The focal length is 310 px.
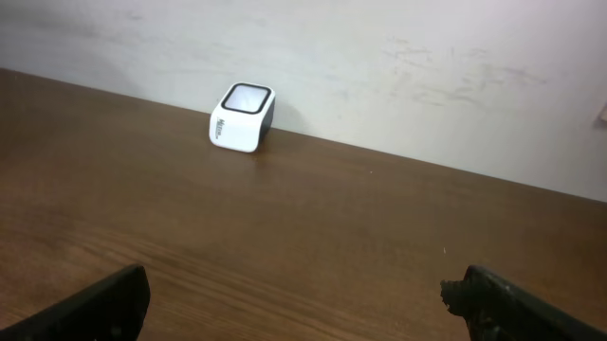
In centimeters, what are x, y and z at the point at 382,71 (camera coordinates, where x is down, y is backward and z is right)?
(-17.5, -54.7, 14.6)

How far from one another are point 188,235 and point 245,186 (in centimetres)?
12.3

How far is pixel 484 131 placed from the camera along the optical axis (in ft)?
1.800

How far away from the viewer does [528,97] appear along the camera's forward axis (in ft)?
1.653

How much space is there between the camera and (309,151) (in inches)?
22.78

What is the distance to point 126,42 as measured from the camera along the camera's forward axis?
2.144 ft

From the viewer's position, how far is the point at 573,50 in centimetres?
46.0

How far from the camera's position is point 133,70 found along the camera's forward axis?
681 millimetres

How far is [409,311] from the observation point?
0.295m

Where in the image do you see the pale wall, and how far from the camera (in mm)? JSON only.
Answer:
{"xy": [380, 57], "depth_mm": 537}

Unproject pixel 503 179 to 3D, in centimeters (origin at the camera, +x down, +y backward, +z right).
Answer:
(1.9, -57.7, 38.3)

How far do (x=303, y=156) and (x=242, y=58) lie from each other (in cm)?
23.5

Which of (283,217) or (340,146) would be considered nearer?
(283,217)

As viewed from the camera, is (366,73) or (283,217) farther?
(366,73)

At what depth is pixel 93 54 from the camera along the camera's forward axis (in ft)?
2.261

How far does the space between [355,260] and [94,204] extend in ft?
1.051

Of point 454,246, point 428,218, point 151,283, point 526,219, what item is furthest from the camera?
point 526,219

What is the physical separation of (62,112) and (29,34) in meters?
0.287
